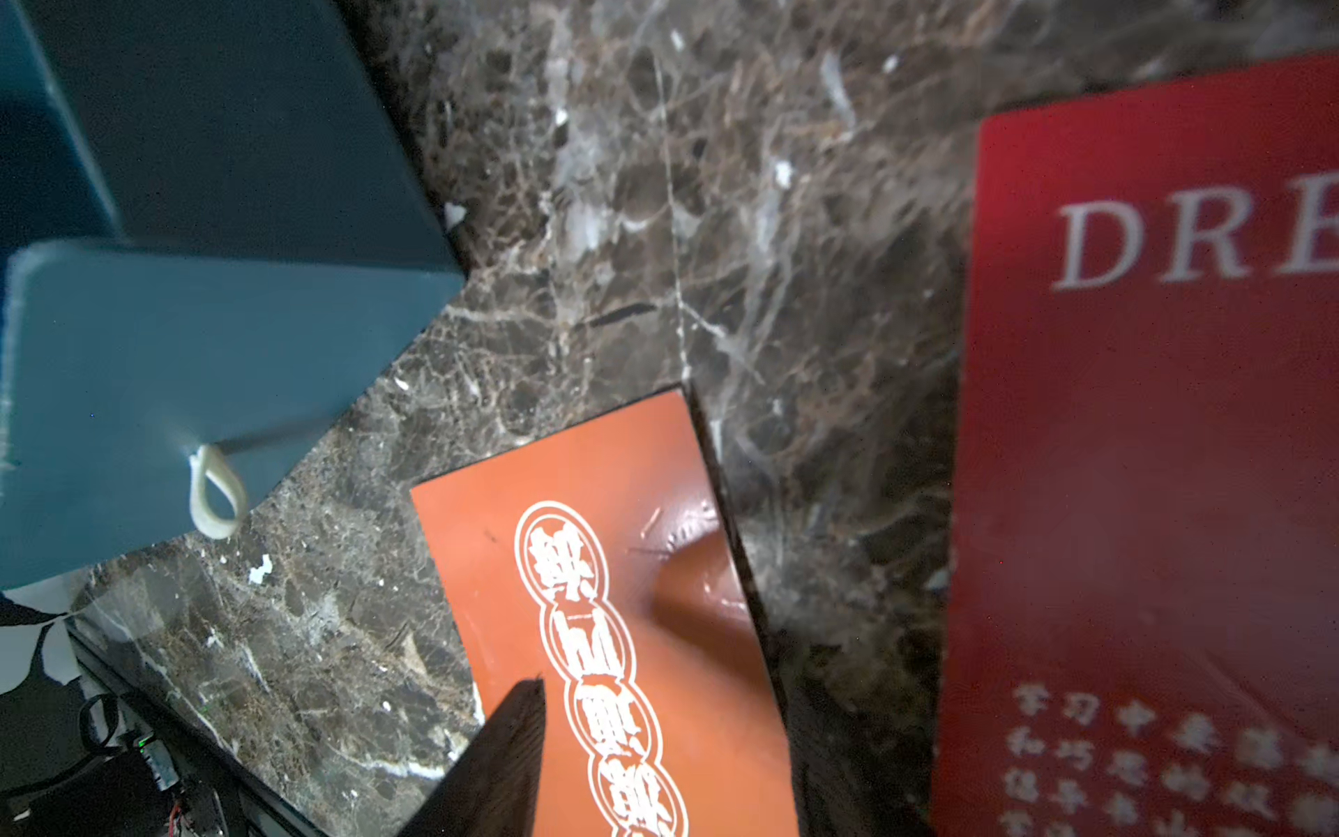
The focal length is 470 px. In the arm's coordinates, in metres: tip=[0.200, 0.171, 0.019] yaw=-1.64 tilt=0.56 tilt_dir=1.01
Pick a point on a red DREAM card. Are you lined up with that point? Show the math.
Red DREAM card: pixel (1158, 471)
Spot straight below the gripper: (691, 659)
Offset right in the picture ≈ 0.068 m
Offset up in the picture ≈ 0.052 m
Picture right, in the arm's axes = (cos(yaw), sin(yaw)) = (cos(-1.64), sin(-1.64)) = (-0.069, -0.998)
Picture up, in the arm's axes = (-sin(yaw), cos(yaw)) = (0.998, -0.069)
Move = offset right · picture right + offset up · picture up = 0.068 · (-0.069, -0.998) + 0.052 · (0.998, -0.069) = (0.047, -0.071) m
Target = tip + move = (0.200, 0.171) + (0.047, -0.071) = (0.247, 0.100) m
Length of the move = √(0.047² + (-0.071)²) = 0.085 m
Lined up (within 0.02 m)? 0.085 ≥ 0.02, so no
